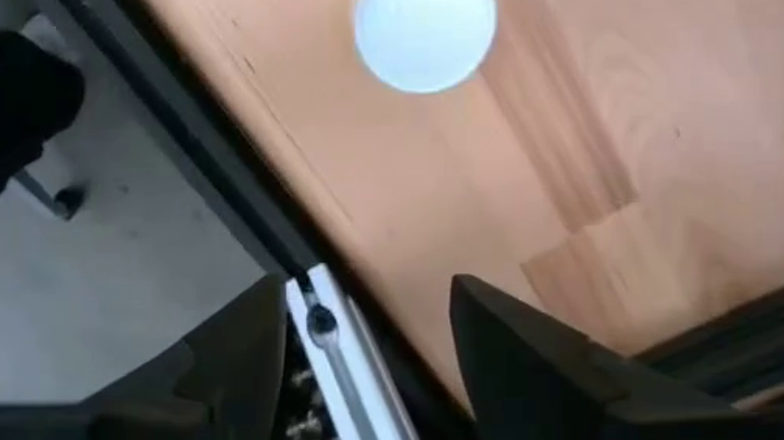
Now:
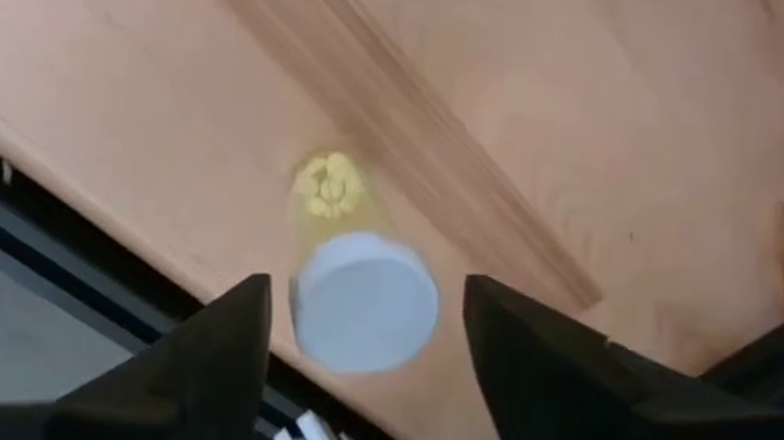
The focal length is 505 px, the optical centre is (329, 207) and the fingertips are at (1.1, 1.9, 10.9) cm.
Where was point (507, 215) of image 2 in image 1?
[555, 79]
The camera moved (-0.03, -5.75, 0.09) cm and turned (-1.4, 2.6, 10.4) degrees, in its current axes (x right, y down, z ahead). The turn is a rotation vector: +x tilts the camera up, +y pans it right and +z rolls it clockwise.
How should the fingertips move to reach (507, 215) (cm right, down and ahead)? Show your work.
Same point in image 1: (555, 79)
Lens distortion: small
Corrected for the turn = (555, 79) rotated by (1.4, -2.6, -10.4) degrees = (502, 32)
Shift in y = 32 − 215 = -183 px
Pixels from centre = 32 − 207 = -175 px
Depth = (focal length × move down − pixels from centre × move ahead) ÷ shift = (505 × (-5.75) − (-175) × 0.09) ÷ (-183) = (-2903.75 − (-15.75)) ÷ (-183) = -2888 ÷ (-183) = 15.8 cm
Right of the camera = (x − centre x) × depth ÷ focal length = (507 − 329) × 15.8 ÷ 505 = 5.6 cm
Down from the camera = (y − centre y) × depth ÷ focal length = (215 − 207) × 15.8 ÷ 505 = 0.3 cm
From the fingertips = (right, down, depth) − fingertips = (5.6, 0.3, 15.8) − (1.1, 1.9, 10.9) = (4.5, -1.6, 4.9) cm
Would the fingertips close on that exact spot? no
